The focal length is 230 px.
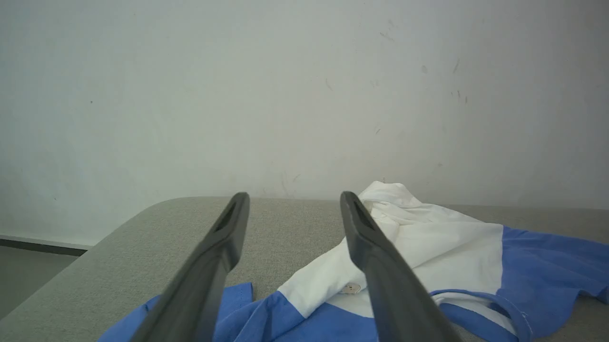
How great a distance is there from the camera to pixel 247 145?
606 millimetres

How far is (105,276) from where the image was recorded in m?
0.305

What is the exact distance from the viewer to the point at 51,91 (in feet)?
2.045

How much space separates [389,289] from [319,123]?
517 millimetres

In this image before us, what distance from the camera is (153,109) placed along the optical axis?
604 mm

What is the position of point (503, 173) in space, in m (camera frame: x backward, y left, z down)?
(-0.540, -0.476, 0.021)

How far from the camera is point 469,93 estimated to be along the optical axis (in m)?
0.491

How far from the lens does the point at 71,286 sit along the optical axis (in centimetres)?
29.5

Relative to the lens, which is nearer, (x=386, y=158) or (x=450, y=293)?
(x=450, y=293)

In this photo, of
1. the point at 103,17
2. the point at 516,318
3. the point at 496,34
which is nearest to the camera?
the point at 516,318

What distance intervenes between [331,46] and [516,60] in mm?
377

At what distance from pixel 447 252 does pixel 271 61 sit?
1.590 ft

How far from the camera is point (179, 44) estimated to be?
0.537 metres

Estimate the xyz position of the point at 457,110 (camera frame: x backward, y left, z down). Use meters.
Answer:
(-0.507, -0.340, -0.119)

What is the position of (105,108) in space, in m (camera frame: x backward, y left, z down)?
(-0.621, 0.534, -0.155)

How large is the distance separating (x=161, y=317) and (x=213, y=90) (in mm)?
587

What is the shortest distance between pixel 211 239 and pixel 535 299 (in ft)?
1.068

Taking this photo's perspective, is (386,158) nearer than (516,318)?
No

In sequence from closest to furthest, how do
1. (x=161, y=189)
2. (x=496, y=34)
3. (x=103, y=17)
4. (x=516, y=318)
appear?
(x=516, y=318)
(x=496, y=34)
(x=103, y=17)
(x=161, y=189)

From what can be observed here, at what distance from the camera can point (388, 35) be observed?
474 millimetres

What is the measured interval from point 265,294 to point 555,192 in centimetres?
71.5

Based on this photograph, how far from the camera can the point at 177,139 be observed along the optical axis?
0.627 metres

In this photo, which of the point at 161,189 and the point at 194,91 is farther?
the point at 161,189
